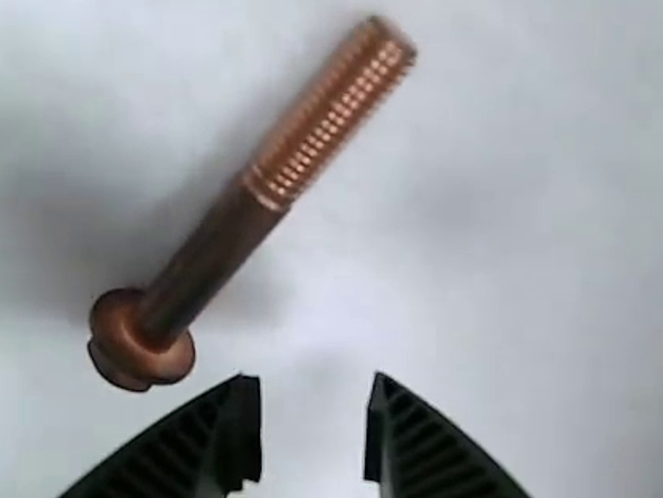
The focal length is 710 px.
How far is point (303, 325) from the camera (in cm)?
14.7
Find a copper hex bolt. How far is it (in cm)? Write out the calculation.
Position in the image: (143, 344)
Edges: (104, 377), (415, 49)
Size in pixels = √((415 − 104)² + (377 − 49)²) = 452 px
Real size ≈ 7.8 cm
Depth = focal length × real size / size in pixels = 710 × 7.8 / 452 = 12.3 cm
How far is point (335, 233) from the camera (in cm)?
13.1
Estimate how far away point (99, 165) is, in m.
0.12
